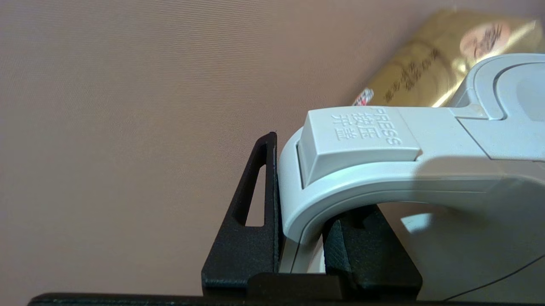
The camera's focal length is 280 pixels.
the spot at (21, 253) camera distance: 322 mm.
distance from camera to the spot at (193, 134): 298 mm.
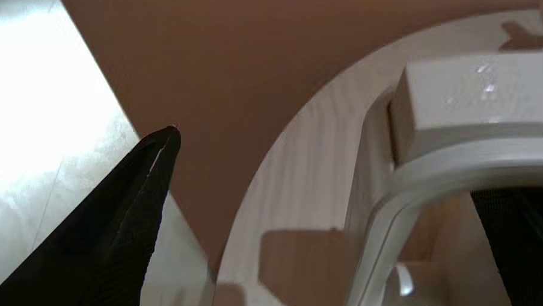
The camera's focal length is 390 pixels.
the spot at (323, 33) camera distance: 432 mm.
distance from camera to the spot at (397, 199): 90 mm.
